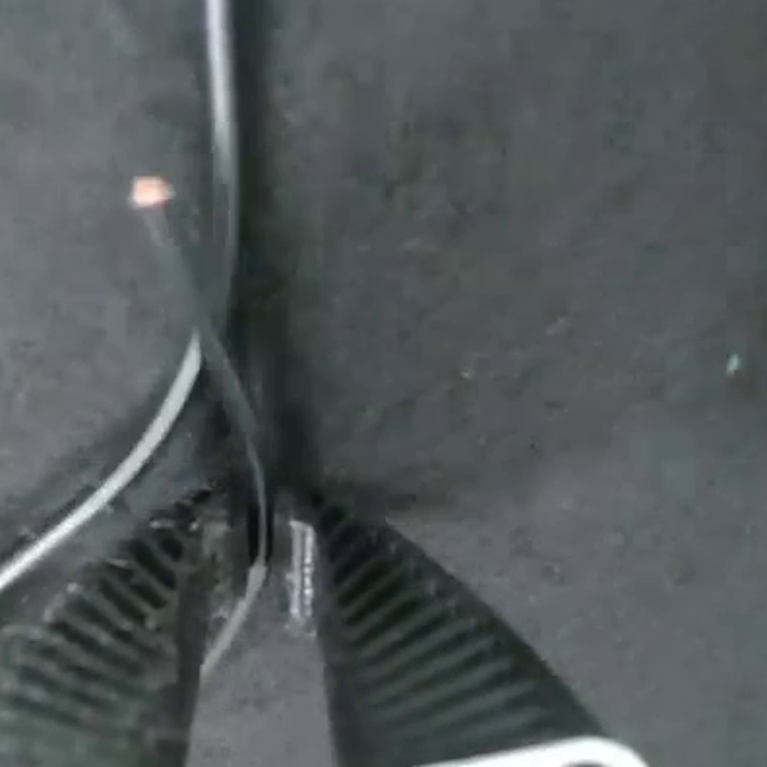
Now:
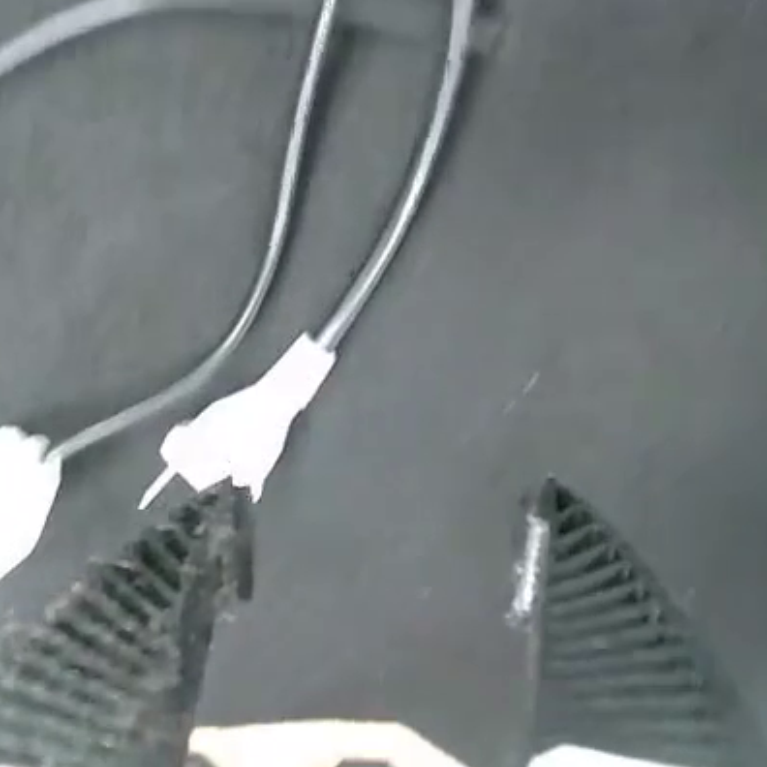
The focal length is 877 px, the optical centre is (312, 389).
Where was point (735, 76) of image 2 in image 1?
out of view
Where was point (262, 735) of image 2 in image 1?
out of view
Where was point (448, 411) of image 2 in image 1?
[599, 454]
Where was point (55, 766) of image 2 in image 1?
on the gripper
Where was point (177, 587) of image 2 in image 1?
on the gripper
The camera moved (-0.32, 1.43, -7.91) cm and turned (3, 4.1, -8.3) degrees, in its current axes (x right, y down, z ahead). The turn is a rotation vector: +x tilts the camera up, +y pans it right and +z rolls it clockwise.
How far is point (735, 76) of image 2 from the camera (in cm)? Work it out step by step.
Same point in image 1: out of view, so can't triangulate
Depth ≈ 16.0 cm
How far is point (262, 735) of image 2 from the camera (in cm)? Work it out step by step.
Same point in image 1: out of view, so can't triangulate
Depth ≈ 24.6 cm
